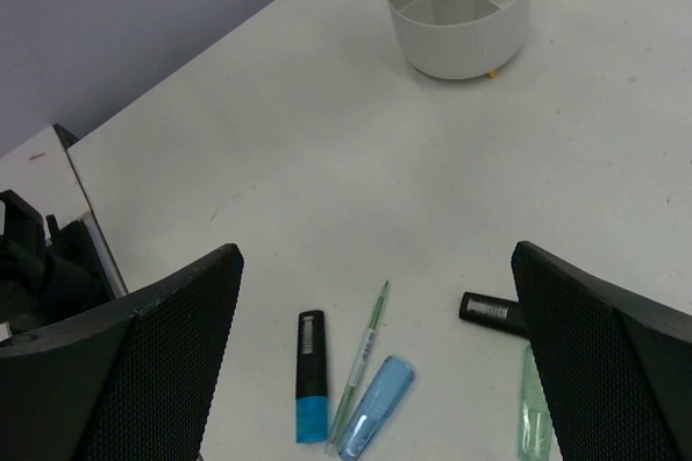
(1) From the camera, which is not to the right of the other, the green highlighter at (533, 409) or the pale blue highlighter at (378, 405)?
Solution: The pale blue highlighter.
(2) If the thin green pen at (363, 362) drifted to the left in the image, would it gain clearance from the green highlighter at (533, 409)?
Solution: Yes.
